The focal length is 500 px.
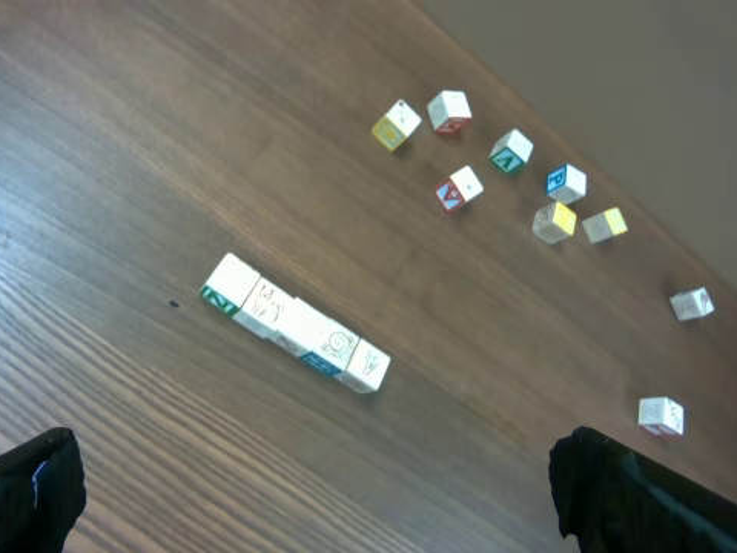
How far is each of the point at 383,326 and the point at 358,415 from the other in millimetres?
79

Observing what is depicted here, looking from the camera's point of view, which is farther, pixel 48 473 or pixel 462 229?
pixel 462 229

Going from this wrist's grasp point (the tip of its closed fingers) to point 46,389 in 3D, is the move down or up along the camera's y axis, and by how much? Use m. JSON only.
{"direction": "down", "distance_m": 0.037}

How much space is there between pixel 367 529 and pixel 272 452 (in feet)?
0.31

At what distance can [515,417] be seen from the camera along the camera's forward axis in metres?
0.47

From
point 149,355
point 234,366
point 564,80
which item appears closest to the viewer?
point 149,355

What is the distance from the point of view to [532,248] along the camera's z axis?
555 millimetres

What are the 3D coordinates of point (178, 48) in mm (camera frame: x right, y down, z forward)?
(-162, -195, 412)

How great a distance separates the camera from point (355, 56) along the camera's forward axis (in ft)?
1.68

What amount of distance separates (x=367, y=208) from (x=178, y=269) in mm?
182

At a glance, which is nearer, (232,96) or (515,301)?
(232,96)

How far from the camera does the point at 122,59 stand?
0.38 m

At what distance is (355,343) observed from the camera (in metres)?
0.38

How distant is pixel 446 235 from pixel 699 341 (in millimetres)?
394

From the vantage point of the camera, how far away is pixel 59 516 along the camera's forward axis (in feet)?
0.27

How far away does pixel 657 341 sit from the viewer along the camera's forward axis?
2.019ft

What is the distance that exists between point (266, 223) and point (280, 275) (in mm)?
45

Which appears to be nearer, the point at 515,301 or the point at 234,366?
the point at 234,366

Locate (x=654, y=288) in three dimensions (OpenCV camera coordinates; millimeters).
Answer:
(353, 14, 644)

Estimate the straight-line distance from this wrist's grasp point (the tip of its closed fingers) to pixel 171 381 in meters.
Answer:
0.27

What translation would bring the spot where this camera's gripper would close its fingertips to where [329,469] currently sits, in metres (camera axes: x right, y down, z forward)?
(-0.021, 0.111, 0.277)

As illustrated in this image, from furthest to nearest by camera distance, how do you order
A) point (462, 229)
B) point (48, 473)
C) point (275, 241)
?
point (462, 229), point (275, 241), point (48, 473)

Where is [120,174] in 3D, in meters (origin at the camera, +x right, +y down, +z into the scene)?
(-0.185, -0.076, 0.356)

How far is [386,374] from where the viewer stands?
41.9 centimetres

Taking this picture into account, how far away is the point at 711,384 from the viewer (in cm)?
64.4

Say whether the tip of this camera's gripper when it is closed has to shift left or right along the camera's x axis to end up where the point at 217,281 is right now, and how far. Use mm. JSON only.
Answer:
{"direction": "left", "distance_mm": 96}

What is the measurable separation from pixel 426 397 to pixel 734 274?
0.54 meters
